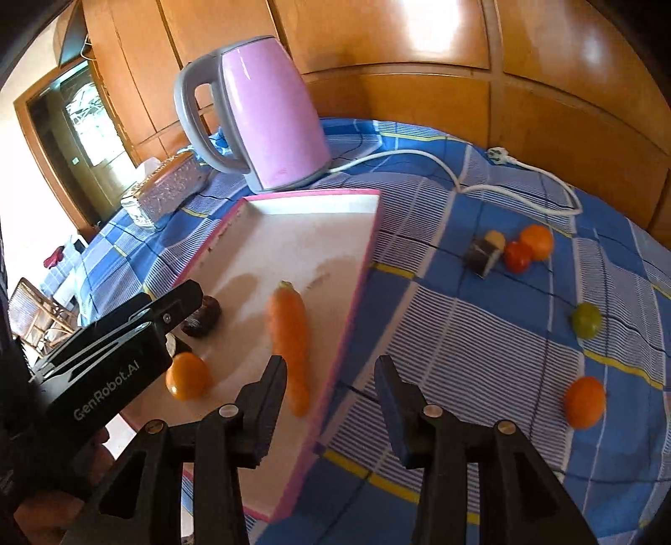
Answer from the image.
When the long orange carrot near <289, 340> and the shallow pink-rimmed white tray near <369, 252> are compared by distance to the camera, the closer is the long orange carrot.
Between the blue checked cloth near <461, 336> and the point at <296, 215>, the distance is 230 mm.
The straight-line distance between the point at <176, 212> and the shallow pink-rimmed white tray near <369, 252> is 433 mm.
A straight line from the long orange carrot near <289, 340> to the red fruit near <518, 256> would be 214 mm long.
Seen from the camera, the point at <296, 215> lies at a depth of 306 mm.
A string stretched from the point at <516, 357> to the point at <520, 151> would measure 364 mm.
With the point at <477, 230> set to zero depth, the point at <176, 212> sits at 204 mm.
